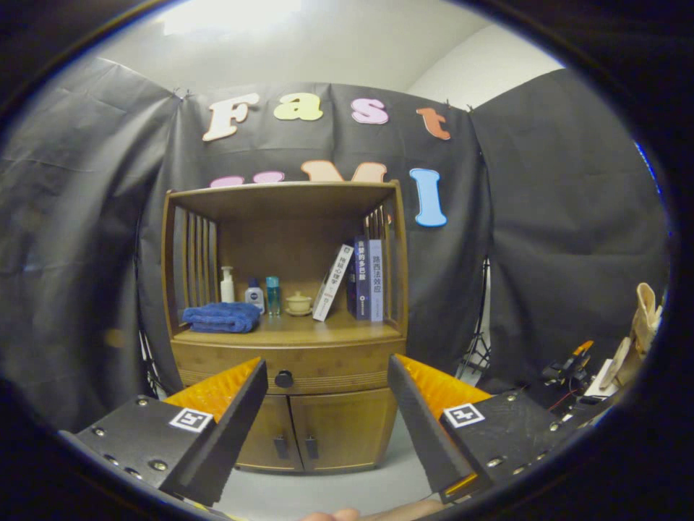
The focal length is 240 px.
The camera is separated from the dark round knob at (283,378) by 0.407 m.
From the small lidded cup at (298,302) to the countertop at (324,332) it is 0.199 m.
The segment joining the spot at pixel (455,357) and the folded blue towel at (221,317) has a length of 1.151 m.
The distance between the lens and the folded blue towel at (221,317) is 0.494 m.
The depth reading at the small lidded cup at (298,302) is 0.714 m.
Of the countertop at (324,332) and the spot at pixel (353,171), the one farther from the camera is the spot at pixel (353,171).
